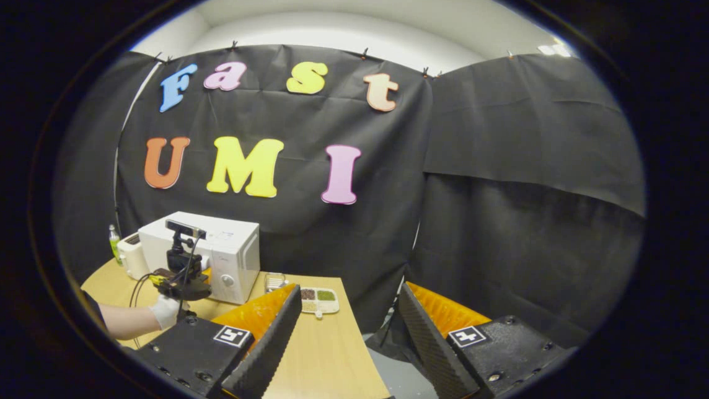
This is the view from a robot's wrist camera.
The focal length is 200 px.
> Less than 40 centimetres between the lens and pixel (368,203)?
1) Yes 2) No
2) No
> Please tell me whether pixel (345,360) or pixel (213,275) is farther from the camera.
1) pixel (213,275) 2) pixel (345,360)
1) pixel (213,275)
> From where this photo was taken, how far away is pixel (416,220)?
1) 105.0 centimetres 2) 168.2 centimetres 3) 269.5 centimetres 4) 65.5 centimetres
1) 105.0 centimetres
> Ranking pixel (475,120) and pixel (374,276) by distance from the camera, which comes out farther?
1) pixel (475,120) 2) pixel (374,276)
2) pixel (374,276)
